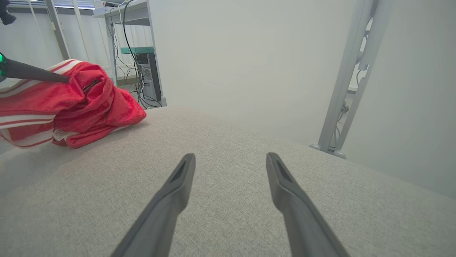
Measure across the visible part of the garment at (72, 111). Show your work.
Real size: about 14.5 cm
Opposite edges: (72, 147), (73, 59)
Apparent size = sqrt((73 - 72)^2 + (147 - 59)^2) = 88 px
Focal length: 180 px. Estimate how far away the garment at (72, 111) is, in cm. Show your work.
Depth = focal length * real size / apparent size = 180 * 14.5 / 88 = 29.7 cm
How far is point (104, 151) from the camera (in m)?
0.29
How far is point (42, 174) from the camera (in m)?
0.24
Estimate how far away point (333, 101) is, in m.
0.49
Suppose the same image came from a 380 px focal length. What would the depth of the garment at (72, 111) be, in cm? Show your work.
Depth = focal length * real size / apparent size = 380 * 14.5 / 88 = 62.6 cm
